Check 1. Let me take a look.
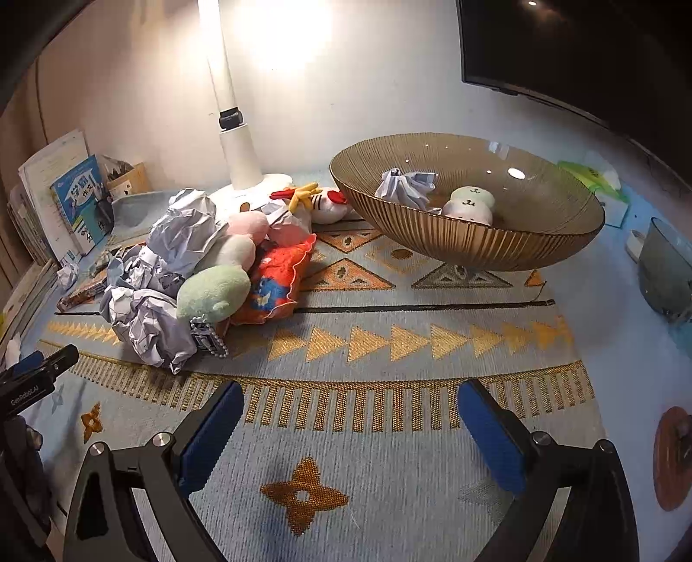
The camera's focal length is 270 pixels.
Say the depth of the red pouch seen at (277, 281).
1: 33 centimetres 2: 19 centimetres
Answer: 2
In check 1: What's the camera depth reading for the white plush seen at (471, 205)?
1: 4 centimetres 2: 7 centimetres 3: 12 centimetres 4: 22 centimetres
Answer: 4
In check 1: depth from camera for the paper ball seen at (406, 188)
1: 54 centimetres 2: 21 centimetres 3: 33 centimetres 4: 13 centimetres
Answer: 2
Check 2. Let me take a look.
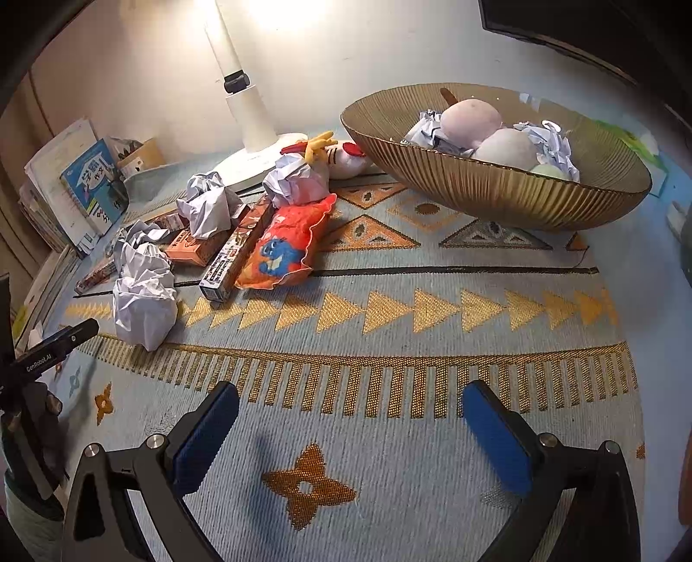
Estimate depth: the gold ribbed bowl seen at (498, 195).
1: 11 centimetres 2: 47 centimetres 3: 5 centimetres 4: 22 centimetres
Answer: 1
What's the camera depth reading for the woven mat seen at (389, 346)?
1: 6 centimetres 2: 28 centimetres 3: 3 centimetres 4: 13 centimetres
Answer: 4
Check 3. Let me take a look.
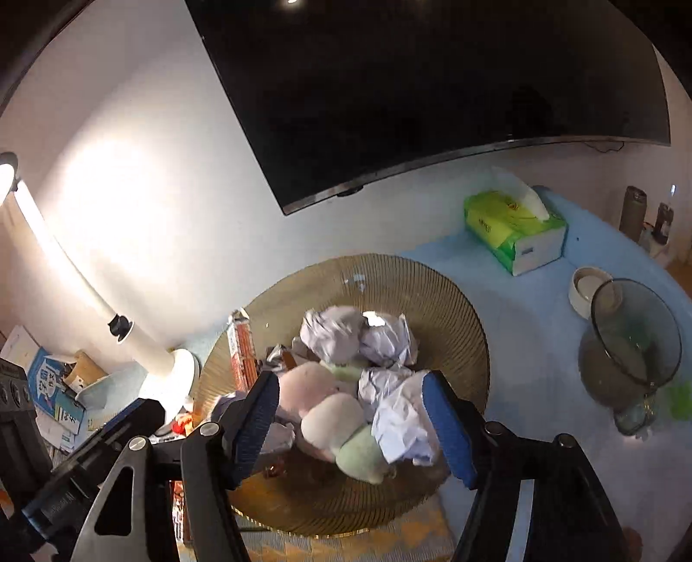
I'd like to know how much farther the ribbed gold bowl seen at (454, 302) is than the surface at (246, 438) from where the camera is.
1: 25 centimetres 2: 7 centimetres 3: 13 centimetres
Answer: 3
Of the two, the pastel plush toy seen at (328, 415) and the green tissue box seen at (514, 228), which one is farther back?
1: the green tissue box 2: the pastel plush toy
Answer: 1
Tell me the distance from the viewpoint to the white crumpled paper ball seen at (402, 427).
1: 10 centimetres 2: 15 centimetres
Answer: 2
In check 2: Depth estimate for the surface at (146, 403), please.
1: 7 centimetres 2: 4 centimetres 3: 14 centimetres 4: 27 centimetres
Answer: 3
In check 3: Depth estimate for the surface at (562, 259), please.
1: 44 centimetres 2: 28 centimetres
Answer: 2
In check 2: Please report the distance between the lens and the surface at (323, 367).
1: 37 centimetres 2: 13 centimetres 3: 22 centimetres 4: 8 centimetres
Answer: 2
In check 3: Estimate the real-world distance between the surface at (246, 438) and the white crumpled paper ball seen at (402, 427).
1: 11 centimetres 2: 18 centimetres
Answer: 1
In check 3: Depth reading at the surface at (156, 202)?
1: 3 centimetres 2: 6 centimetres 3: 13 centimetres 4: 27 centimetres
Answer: 4
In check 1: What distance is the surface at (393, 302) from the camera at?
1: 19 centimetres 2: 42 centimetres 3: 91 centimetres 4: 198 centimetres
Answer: 1
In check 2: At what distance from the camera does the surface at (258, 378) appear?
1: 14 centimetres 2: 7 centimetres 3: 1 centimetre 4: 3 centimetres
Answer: 1
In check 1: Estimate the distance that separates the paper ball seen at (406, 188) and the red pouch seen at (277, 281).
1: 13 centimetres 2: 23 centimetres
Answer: 1
